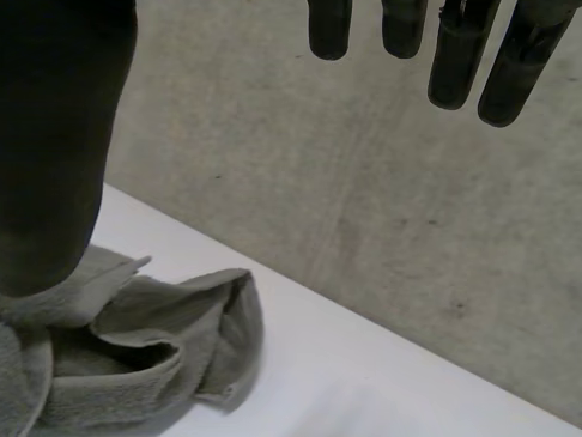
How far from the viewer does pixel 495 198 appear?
23.04 inches

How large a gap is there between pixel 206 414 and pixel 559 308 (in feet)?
1.424

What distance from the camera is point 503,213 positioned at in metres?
0.583

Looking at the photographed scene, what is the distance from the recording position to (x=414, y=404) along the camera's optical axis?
1.766 ft

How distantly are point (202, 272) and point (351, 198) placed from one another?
0.236 meters

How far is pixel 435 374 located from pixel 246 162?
0.412m

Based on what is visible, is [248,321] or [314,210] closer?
[248,321]

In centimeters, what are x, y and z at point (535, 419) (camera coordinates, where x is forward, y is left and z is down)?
(56.1, -30.1, 24.8)

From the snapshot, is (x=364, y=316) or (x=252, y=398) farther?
(x=364, y=316)

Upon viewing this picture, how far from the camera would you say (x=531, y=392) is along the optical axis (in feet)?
1.927

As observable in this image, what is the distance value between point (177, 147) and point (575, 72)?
23.03 inches

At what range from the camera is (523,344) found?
0.587 meters

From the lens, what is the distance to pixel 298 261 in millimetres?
719

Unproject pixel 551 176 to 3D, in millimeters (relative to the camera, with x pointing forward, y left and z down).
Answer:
(554, -314, -50)

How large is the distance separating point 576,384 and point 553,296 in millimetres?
114

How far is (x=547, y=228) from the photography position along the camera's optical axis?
562 millimetres

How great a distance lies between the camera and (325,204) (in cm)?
69.0

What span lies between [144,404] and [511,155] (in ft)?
1.612

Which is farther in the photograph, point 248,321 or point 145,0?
point 145,0

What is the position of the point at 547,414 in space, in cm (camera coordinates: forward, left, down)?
(57.4, -32.4, 24.8)

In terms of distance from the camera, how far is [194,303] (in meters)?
0.488
